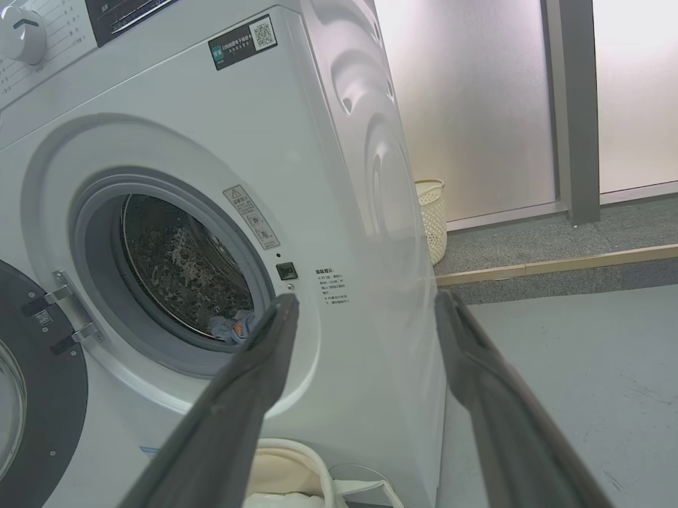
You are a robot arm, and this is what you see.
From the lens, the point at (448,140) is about 117.1 cm away.
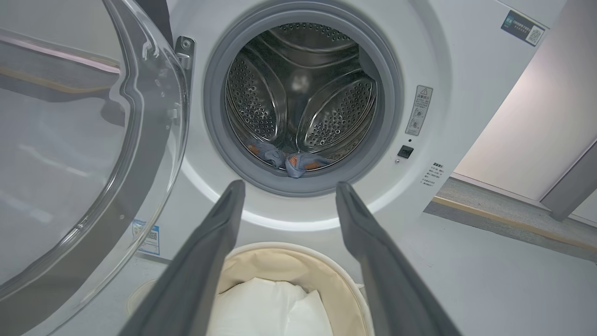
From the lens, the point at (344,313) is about 45.7 cm away.
